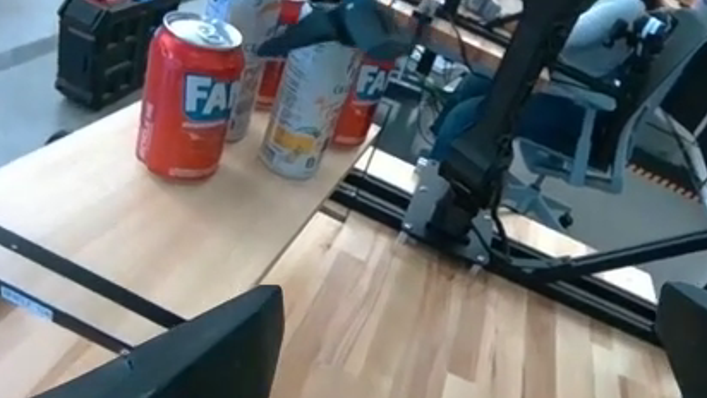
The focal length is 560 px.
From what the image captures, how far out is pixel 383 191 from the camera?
0.803 meters

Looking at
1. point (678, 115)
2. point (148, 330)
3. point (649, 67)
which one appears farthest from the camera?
point (678, 115)

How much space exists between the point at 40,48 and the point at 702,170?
4.185 metres

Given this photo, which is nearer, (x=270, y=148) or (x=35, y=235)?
(x=35, y=235)

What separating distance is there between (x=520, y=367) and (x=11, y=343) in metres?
0.499

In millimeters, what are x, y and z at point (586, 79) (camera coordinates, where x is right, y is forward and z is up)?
(795, 1823, 409)

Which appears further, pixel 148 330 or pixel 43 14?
pixel 43 14

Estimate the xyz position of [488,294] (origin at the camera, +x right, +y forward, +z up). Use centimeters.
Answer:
(17.9, 71.8, -12.6)

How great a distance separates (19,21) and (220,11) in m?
2.552

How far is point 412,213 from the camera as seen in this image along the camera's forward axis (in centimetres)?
77.0

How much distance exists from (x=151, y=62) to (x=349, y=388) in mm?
335

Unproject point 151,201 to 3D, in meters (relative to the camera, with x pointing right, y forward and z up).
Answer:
(-0.151, 0.444, -0.002)

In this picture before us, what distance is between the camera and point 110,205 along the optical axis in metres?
0.428

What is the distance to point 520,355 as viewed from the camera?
643 millimetres

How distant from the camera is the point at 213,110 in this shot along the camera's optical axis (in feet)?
1.435

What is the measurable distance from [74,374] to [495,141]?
48.9 centimetres

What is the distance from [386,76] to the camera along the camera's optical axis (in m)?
0.550

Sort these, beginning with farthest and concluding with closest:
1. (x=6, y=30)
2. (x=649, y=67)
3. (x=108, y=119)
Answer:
(x=6, y=30), (x=649, y=67), (x=108, y=119)

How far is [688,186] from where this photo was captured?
366.9cm

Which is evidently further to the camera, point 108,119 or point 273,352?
point 108,119

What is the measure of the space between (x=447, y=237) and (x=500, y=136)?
16.6 centimetres

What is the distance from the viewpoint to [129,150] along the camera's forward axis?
19.04 inches

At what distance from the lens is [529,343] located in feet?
2.182
